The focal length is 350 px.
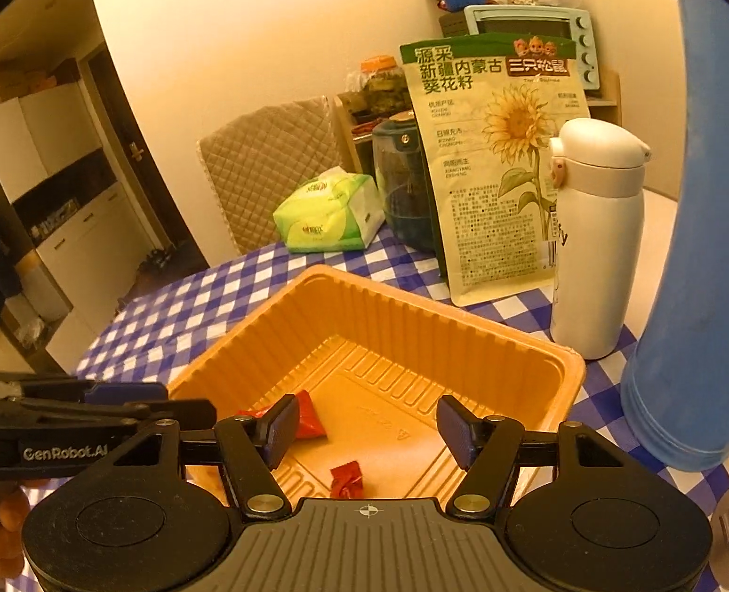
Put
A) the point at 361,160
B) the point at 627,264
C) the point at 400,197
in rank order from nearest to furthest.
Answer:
the point at 627,264 → the point at 400,197 → the point at 361,160

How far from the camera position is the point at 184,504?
0.163ft

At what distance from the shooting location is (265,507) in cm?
5.4

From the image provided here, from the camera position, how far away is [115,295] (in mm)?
2212

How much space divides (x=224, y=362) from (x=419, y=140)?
10.78 inches

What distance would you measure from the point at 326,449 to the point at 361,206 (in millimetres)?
325

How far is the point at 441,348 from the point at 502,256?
0.13 meters

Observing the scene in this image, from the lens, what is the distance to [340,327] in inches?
13.96

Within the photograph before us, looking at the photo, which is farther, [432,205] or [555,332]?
[432,205]

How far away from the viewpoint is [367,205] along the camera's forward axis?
19.19 inches

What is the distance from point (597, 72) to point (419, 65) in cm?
104.8

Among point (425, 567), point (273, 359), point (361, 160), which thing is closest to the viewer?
point (425, 567)

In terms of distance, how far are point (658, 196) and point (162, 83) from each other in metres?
1.49

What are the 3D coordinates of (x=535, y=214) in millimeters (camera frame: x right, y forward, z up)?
(169, 315, 83)

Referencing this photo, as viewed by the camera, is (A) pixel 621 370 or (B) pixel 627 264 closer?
(B) pixel 627 264

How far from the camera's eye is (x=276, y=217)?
1.637 feet

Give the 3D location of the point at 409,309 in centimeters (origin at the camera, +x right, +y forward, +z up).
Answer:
(3.5, 27.4, -1.0)

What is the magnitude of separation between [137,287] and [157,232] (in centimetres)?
67.4

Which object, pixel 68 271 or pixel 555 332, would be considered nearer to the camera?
pixel 555 332

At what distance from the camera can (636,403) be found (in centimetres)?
19.1

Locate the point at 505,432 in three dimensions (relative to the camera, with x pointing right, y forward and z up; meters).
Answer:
(0.037, 0.083, -0.036)

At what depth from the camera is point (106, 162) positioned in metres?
2.33

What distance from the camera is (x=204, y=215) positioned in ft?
4.29
